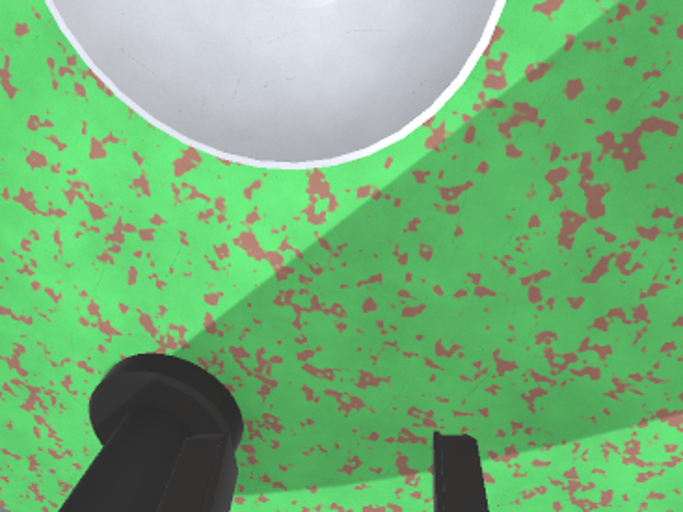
| farther item, the point at (222, 17) vs the point at (581, 404) | point at (581, 404) |
| the point at (15, 92) z distance from camera (cm) | 36.0 |
| Distance (the point at (516, 107), the point at (581, 404)) (cm) | 16.6 |
| camera-to-point at (209, 272) distance (cm) | 38.6 |
| depth of the point at (73, 198) (cm) | 38.3 |
| the point at (512, 200) camera distance (cm) | 32.4 |
| lens-to-point at (516, 107) distance (cm) | 30.4 |
